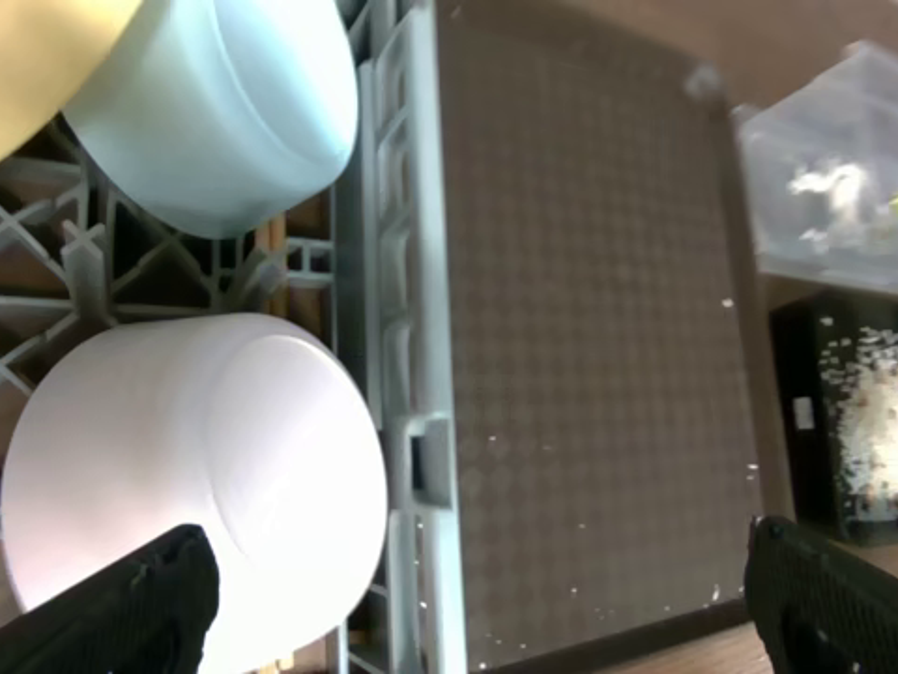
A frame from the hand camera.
(1) Project the fingertip-to-white bowl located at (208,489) vector onto the approach axis: how long is it?
Solution: Approximately 2 in.
(2) so is the white bowl left of the tool tip or what
Reply YES or NO.
Solution: YES.
